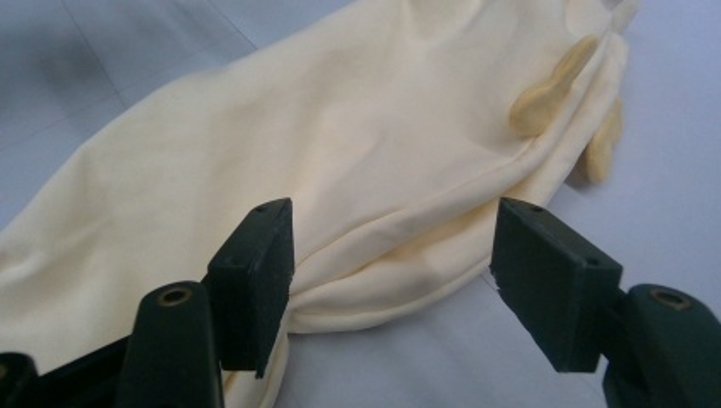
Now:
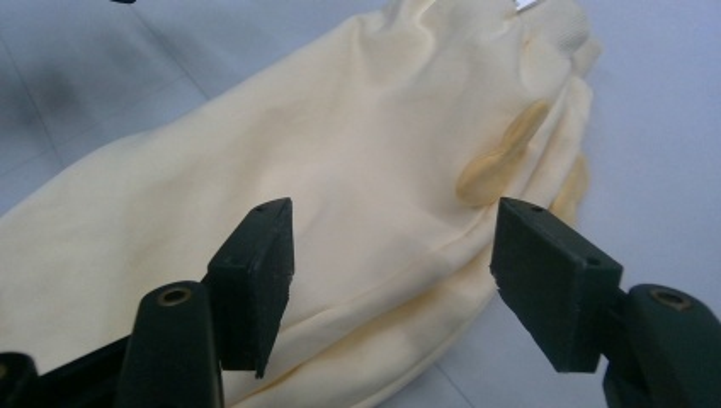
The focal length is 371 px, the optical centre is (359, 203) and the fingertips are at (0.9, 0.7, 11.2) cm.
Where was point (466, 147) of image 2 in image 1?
[516, 84]
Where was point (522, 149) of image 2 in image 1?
[567, 86]
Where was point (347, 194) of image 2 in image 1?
[401, 129]
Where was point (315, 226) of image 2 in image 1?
[374, 154]
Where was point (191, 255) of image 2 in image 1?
[262, 176]
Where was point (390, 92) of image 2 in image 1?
[439, 43]
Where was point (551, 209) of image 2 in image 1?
[590, 146]
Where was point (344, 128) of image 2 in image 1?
[395, 75]
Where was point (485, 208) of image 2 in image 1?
[532, 139]
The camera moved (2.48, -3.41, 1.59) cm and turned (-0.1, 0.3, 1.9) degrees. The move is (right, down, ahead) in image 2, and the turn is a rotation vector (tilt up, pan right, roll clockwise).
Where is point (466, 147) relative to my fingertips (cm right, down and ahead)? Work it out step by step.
In image 1: (516, 84)
Lens distortion: small
With the camera's turn undone = (516, 84) rotated by (0.1, -0.3, -1.9) degrees = (510, 78)
Parallax in y = 78 - 147 = -69 px
Pixels from centre = 78 - 203 = -125 px
Depth = (focal length × move down - pixels from centre × move ahead) / parallax = (371 × (-3.41) - (-125) × 1.59) / (-69) = (-1265.11 - (-198.75)) / (-69) = -1066.36 / (-69) = 15.5 cm
Right of the camera = (x - centre x) × depth / focal length = (466 - 359) × 15.5 / 371 = 4.5 cm
Down from the camera = (y - centre y) × depth / focal length = (147 - 203) × 15.5 / 371 = -2.3 cm
Offset = (right, down, depth) - fingertips = (4.5, -2.3, 15.5) - (0.9, 0.7, 11.2) = (3.6, -3.0, 4.3) cm
Between the fingers? no
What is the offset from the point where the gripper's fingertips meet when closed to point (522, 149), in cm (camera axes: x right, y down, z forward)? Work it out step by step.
In image 1: (567, 86)
Lens distortion: small
With the camera's turn undone = (567, 86) rotated by (0.1, -0.3, -1.9) degrees = (561, 79)
Parallax in y = 79 - 149 = -70 px
Pixels from centre = 79 - 203 = -124 px
Depth = (focal length × move down - pixels from centre × move ahead) / parallax = (371 × (-3.41) - (-124) × 1.59) / (-70) = (-1265.11 - (-197.16)) / (-70) = -1067.95 / (-70) = 15.3 cm
Right of the camera = (x - centre x) × depth / focal length = (522 - 359) × 15.3 / 371 = 6.7 cm
Down from the camera = (y - centre y) × depth / focal length = (149 - 203) × 15.3 / 371 = -2.2 cm
Offset = (right, down, depth) - fingertips = (6.7, -2.2, 15.3) - (0.9, 0.7, 11.2) = (5.8, -2.9, 4.1) cm
Between the fingers? no
